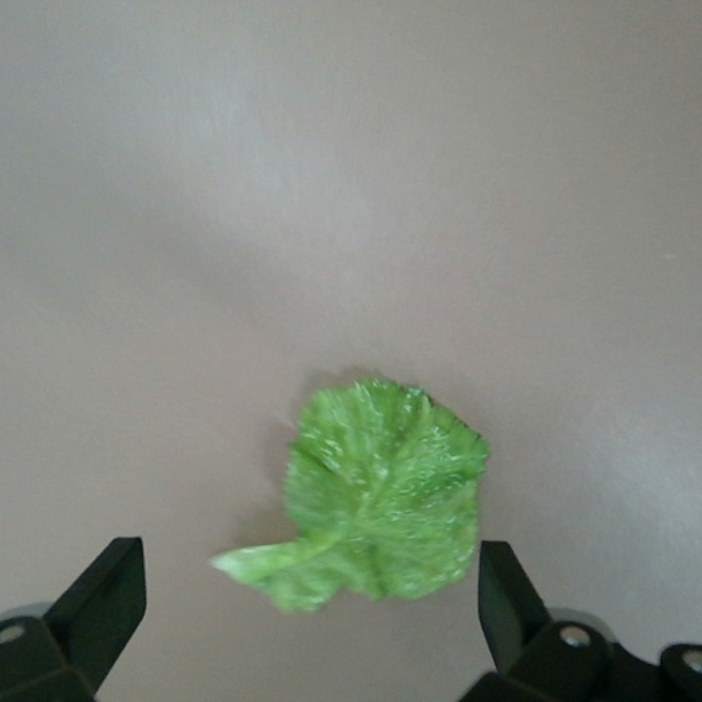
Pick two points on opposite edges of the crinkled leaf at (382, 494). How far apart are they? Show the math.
Real size ≈ 14.4 cm
Edges: (314, 609), (436, 404)
Apparent size = sqrt((436 - 314)^2 + (609 - 404)^2) = 239 px
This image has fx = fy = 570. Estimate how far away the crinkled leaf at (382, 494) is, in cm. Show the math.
Depth = focal length * real size / apparent size = 570 * 14.4 / 239 = 34.3 cm
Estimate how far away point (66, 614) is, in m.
0.12
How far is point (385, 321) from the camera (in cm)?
32.7
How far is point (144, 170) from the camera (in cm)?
33.0
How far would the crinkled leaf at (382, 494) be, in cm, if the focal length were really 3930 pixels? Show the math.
Depth = focal length * real size / apparent size = 3930 * 14.4 / 239 = 236.8 cm
